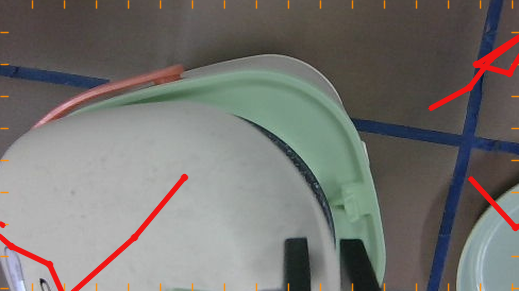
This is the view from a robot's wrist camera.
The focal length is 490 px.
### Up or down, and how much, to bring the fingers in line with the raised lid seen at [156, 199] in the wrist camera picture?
up 1.3cm

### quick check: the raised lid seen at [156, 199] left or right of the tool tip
left

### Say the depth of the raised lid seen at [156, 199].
19.3cm

